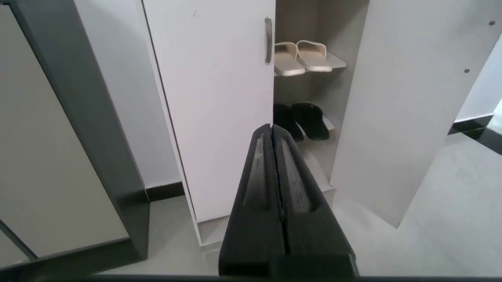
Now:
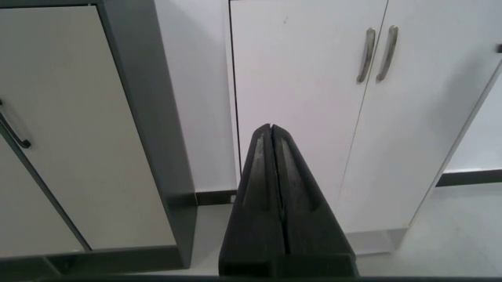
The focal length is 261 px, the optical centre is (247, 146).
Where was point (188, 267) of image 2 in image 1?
[146, 258]
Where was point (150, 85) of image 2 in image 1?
[80, 84]
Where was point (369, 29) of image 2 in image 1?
[266, 18]
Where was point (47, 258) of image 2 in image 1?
out of view
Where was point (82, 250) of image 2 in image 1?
[27, 259]
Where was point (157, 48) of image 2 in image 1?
[84, 49]
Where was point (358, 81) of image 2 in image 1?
[267, 62]
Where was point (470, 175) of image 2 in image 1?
hidden
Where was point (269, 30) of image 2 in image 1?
[182, 24]
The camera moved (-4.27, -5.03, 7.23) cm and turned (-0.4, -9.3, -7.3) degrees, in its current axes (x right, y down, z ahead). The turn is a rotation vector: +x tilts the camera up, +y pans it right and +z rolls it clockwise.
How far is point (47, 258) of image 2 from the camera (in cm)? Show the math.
Same point in image 1: out of view, so can't triangulate
Depth by eye: about 69.7 cm
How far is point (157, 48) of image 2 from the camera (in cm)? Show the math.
Same point in image 1: (84, 49)
Lens distortion: small
Corrected for the turn = (84, 49) rotated by (0.4, 9.3, 7.3) degrees = (150, 39)
Shift in y = 39 - 48 = -9 px, too small to triangulate
Depth by eye: about 56.0 cm
